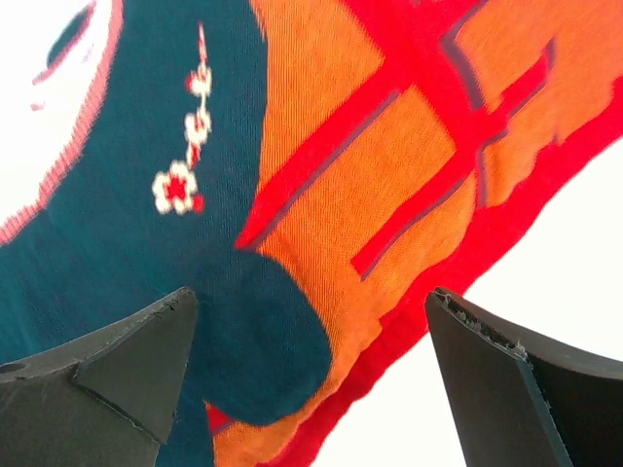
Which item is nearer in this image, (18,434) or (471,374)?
(18,434)

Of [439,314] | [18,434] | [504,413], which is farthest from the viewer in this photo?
[439,314]

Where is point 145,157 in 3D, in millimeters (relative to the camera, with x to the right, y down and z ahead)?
(-77, -36, 172)

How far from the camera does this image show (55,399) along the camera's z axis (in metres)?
0.068

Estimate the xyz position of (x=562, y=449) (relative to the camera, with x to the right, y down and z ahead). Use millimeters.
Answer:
(45, 39, 69)

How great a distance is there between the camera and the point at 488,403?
0.319 feet

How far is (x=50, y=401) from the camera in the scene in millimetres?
67

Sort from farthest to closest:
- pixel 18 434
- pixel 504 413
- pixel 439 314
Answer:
pixel 439 314, pixel 504 413, pixel 18 434

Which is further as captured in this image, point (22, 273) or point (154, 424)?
point (22, 273)

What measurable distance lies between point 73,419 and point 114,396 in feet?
0.048

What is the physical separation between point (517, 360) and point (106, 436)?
0.092 m

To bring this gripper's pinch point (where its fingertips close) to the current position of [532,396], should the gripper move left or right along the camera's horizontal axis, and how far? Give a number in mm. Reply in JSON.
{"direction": "right", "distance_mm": 46}

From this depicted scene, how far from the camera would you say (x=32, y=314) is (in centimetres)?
17.9

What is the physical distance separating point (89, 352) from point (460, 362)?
0.100 meters

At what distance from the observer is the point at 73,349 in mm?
87

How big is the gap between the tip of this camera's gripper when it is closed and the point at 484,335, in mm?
67

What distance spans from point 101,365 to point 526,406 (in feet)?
0.299

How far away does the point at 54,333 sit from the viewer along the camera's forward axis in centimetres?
17.8

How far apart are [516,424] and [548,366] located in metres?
0.020

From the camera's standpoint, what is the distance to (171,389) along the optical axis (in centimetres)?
12.2

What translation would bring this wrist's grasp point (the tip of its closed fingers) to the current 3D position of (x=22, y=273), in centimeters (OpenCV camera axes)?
(-13.7, -0.5, 3.0)

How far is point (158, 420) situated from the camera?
0.365ft

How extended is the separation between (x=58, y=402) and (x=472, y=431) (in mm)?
102

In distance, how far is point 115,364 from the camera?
88 millimetres

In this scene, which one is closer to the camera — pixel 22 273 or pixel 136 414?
pixel 136 414

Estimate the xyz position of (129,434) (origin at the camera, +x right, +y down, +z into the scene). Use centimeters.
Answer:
(-4.6, 4.9, 9.4)
